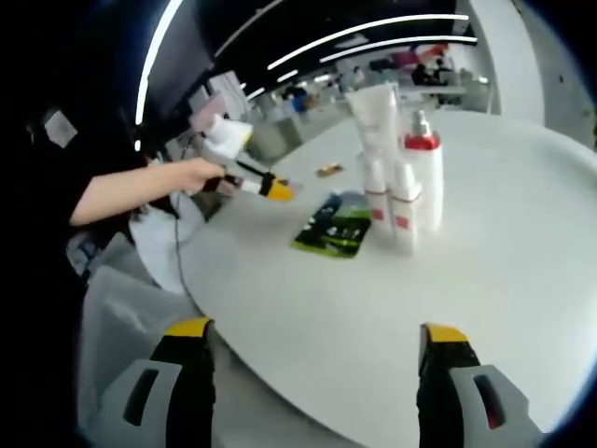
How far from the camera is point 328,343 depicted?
0.590 feet

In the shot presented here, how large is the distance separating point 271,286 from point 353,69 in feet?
16.76

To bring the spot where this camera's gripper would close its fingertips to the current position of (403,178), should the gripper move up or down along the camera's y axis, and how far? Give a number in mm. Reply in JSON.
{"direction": "up", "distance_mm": 107}

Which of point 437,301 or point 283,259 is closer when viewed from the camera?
point 437,301

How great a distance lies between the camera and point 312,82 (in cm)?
378.6

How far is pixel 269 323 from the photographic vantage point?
22.3cm

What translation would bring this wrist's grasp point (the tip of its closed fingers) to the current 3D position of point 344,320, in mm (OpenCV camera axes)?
(24, 36, 66)

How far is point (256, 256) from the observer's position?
336mm

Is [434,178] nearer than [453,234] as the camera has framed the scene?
Yes

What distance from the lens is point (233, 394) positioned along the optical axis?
17.0cm

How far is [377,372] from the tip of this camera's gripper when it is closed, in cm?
8.6

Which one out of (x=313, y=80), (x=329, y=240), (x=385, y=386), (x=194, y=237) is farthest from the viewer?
(x=313, y=80)

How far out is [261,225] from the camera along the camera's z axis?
0.41 meters

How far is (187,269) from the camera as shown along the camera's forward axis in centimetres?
40.3

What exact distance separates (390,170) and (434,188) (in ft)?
0.20

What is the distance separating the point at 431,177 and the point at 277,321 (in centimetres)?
24.1

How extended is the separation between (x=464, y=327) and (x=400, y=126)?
0.704ft

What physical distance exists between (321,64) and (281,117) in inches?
86.99

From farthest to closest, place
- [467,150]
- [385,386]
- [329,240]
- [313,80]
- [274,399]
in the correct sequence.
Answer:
1. [313,80]
2. [467,150]
3. [329,240]
4. [274,399]
5. [385,386]

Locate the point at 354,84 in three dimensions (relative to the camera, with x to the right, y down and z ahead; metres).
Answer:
(1.037, -3.537, 3.629)

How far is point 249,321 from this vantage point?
0.773 ft

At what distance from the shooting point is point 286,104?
8.792 feet

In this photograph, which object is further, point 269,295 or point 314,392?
point 269,295

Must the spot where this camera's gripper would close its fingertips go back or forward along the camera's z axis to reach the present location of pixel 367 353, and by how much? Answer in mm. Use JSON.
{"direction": "forward", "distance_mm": 30}

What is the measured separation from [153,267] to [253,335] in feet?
1.98

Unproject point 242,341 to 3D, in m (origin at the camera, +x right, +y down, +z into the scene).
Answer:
(-0.087, 0.136, 0.214)

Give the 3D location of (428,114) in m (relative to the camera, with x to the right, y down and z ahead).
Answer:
(0.535, -0.544, 0.663)
